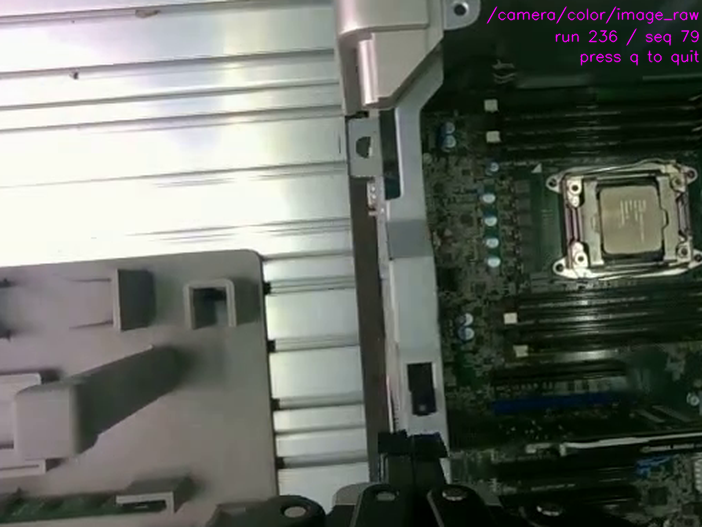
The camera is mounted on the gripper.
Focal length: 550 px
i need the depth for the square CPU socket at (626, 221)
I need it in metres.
0.345
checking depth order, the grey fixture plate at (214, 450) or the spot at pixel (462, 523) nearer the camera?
spot at pixel (462, 523)
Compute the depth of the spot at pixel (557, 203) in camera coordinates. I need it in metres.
0.353
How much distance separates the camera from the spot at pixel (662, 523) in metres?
0.351
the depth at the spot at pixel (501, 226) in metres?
0.354
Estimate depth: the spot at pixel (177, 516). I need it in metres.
0.369
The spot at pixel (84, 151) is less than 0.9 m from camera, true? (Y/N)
Y.
